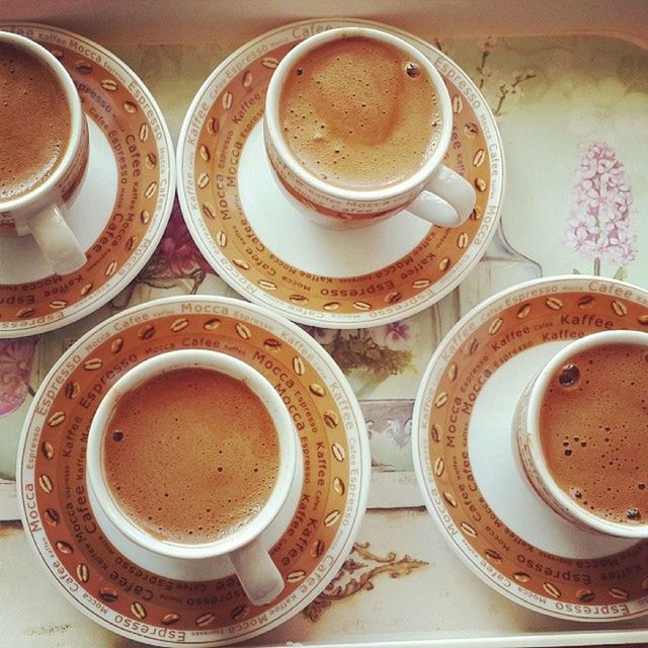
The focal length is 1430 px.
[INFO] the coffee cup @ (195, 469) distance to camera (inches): 17.9
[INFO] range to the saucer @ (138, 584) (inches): 18.5
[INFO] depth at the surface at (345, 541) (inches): 18.6
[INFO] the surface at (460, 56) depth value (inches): 20.8
